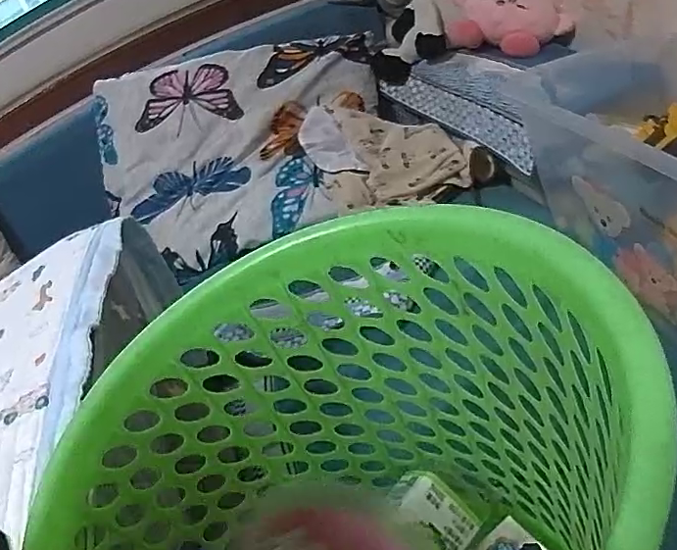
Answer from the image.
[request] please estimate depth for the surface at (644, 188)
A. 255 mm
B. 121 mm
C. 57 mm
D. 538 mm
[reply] D. 538 mm
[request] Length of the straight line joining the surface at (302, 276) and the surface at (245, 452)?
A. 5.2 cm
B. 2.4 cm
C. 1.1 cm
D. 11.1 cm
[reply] D. 11.1 cm
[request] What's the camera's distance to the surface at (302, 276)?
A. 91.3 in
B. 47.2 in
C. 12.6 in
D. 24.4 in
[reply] C. 12.6 in
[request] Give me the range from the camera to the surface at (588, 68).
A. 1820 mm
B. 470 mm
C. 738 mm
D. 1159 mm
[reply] C. 738 mm
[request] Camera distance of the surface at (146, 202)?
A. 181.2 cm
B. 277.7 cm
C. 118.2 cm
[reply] C. 118.2 cm
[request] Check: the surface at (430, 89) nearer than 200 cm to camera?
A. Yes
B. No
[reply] A. Yes
